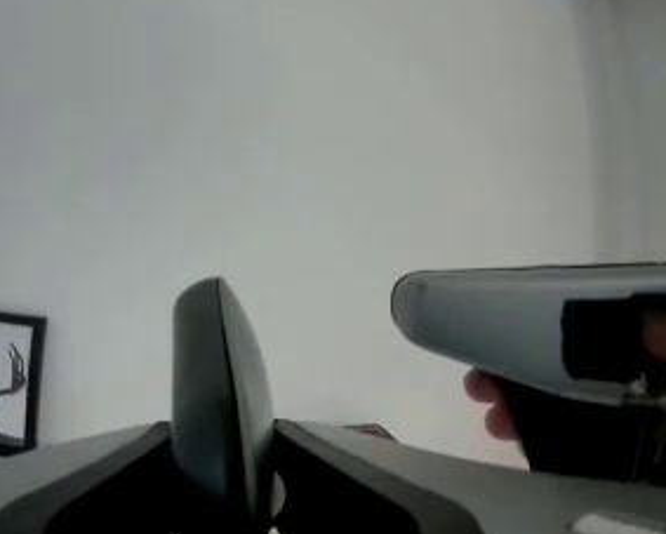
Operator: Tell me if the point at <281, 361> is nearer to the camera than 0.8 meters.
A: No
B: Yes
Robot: B
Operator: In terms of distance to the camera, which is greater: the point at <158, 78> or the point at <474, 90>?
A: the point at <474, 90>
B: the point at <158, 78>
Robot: A
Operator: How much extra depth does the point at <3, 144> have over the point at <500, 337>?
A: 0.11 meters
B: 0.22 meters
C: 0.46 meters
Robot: B
